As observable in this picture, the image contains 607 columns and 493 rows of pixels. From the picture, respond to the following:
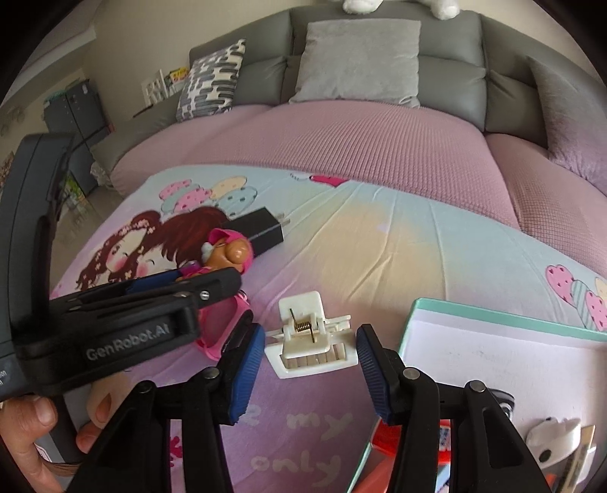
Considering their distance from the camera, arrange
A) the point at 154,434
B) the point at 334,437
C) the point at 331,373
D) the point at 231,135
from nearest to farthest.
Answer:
the point at 154,434 < the point at 334,437 < the point at 331,373 < the point at 231,135

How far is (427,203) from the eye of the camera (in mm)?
246

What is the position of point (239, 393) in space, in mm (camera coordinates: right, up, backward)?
(-25, -46, -74)

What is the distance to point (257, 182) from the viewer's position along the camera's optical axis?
318 mm

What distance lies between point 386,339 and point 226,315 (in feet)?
0.418

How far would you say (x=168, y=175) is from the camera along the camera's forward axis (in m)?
0.419

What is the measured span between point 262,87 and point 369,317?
1.033m

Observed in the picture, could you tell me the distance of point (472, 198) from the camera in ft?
0.876

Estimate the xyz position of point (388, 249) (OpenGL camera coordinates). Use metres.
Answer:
(0.075, 0.017, -0.208)

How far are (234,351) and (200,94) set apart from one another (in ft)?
3.631

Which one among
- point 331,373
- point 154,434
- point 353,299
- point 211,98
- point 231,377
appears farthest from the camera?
point 211,98

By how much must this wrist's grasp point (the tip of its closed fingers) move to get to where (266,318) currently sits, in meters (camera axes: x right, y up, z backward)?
(-0.035, -0.005, -0.057)

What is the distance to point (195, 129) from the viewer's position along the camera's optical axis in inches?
27.27

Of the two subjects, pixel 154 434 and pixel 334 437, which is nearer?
pixel 154 434

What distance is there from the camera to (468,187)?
0.276 metres

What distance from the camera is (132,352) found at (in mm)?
60

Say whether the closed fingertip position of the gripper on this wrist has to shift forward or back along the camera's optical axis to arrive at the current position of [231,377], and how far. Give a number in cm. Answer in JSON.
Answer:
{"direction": "back", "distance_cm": 5.4}

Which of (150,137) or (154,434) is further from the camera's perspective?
(150,137)

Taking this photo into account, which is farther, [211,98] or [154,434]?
[211,98]

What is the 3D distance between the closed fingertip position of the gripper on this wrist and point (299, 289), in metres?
0.072

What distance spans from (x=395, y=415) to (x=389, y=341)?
103 mm

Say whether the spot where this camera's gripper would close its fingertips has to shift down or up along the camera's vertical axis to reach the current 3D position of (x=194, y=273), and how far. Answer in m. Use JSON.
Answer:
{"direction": "up", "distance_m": 0.033}

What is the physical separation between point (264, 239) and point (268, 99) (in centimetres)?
91.4

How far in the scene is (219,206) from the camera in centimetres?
29.1

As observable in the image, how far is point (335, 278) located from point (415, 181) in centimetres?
20.7

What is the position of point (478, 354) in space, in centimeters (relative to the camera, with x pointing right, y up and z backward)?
(12.9, -6.5, -13.2)

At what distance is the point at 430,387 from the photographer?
2.57 inches
